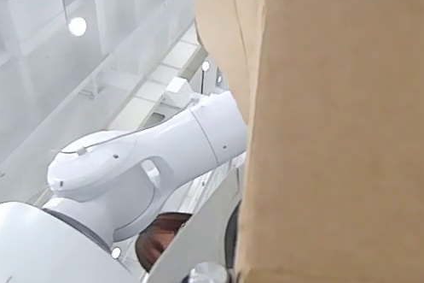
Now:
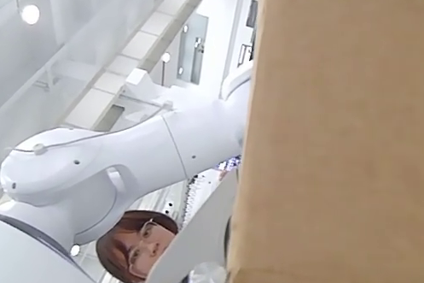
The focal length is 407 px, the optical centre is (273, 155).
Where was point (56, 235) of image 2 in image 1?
[98, 229]
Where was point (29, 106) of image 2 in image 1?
[76, 113]
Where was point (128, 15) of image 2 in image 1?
[169, 25]
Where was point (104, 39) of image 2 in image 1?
[146, 49]
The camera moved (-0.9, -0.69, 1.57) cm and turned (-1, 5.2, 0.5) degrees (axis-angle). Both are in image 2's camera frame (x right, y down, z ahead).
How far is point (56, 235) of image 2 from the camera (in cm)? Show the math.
In image 1: (98, 229)
Lens distortion: small
Corrected for the turn = (98, 229) rotated by (1, -5.2, -0.5) degrees = (54, 227)
Disparity in y = 227 − 235 = -8 px, too small to triangulate
Depth by eye ≈ 43.7 cm
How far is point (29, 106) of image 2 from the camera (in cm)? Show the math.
In image 1: (76, 113)
Lens distortion: small
Corrected for the turn = (76, 113) rotated by (1, -5.2, -0.5) degrees = (27, 105)
Disparity in x = 27 − 29 = -2 px, too small to triangulate
Depth by eye ≈ 486.4 cm
